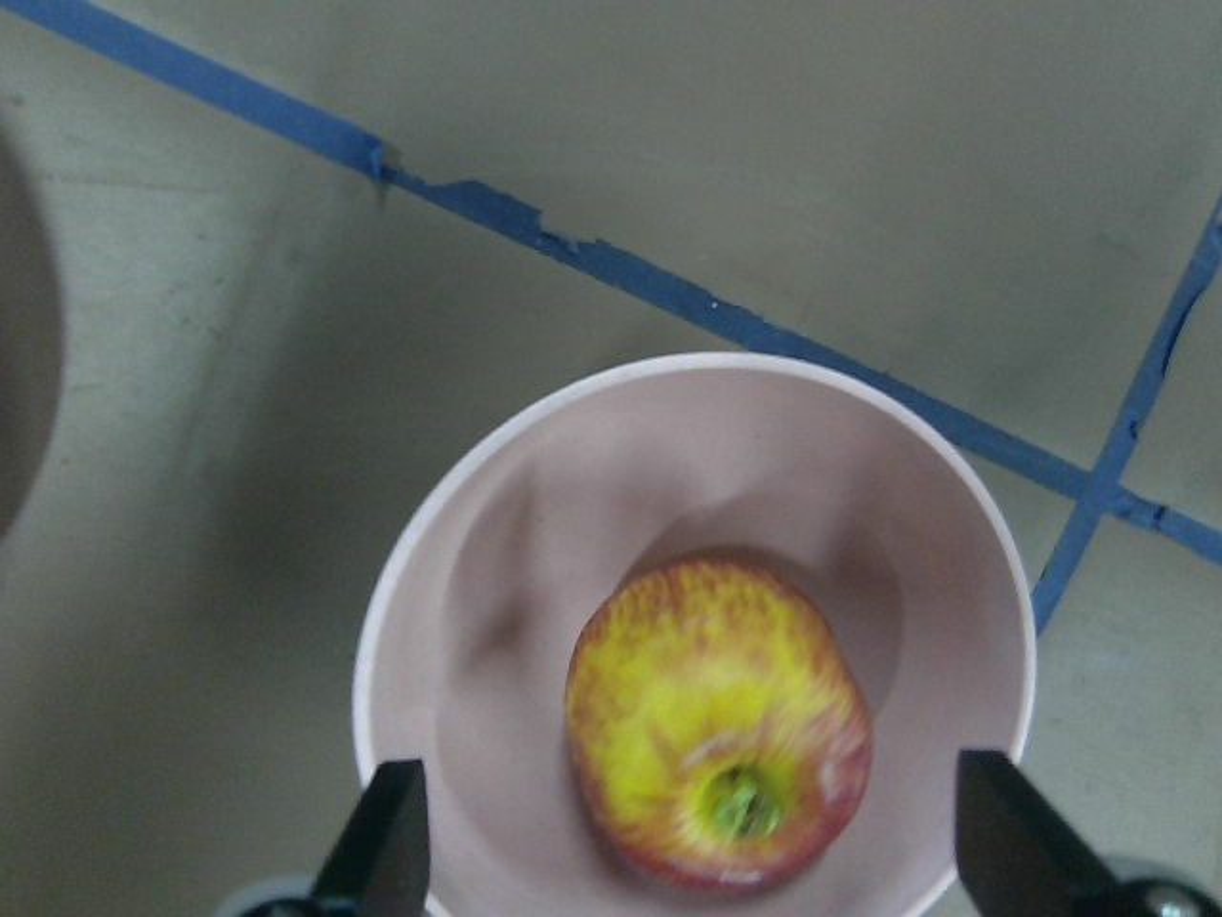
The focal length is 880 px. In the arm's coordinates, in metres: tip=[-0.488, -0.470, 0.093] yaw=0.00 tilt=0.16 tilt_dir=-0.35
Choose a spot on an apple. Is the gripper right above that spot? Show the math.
Apple: at (718, 730)
Going straight down, the gripper lands at: (647, 696)
Error right in the picture ≈ 0.015 m
Error up in the picture ≈ -0.008 m
Picture right, in the arm's axes = (cos(yaw), sin(yaw)) = (cos(0.00), sin(0.00)) = (1.000, 0.000)
Picture up, in the arm's axes = (-sin(yaw), cos(yaw)) = (0.000, 1.000)
Move = error right × picture right + error up × picture up = 0.015 × (1.000, 0.000) + (-0.008) × (0.000, 1.000) = (0.015, -0.008) m
Target = tip + move = (-0.488, -0.470) + (0.015, -0.008) = (-0.473, -0.478) m
Length of the move = √(0.015² + (-0.008)²) = 0.017 m
Lined up (within 0.02 m)? 0.017 < 0.02, so yes
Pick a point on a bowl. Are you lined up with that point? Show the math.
Bowl: at (778, 459)
Going straight down, the gripper lands at: (647, 696)
Error right in the picture ≈ 0.045 m
Error up in the picture ≈ 0.044 m
Picture right, in the arm's axes = (cos(yaw), sin(yaw)) = (cos(0.00), sin(0.00)) = (1.000, 0.000)
Picture up, in the arm's axes = (-sin(yaw), cos(yaw)) = (0.000, 1.000)
Move = error right × picture right + error up × picture up = 0.045 × (1.000, 0.000) + 0.044 × (0.000, 1.000) = (0.045, 0.044) m
Target = tip + move = (-0.488, -0.470) + (0.045, 0.044) = (-0.443, -0.426) m
Length of the move = √(0.045² + 0.044²) = 0.063 m
Lined up (within 0.02 m)? 0.063 ≥ 0.02, so no
